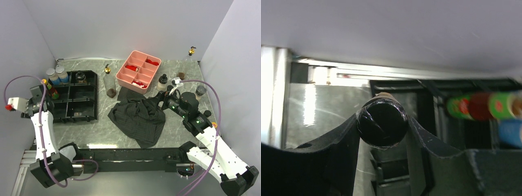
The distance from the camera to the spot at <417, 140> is 87 millimetres.
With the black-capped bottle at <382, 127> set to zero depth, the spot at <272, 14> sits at 53 millimetres.
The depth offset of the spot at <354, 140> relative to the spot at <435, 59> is -201 millimetres.
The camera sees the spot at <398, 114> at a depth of 128 millimetres.
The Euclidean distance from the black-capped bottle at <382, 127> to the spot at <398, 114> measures 17 millimetres.
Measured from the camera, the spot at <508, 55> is 280 millimetres away.
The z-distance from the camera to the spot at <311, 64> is 324 millimetres.
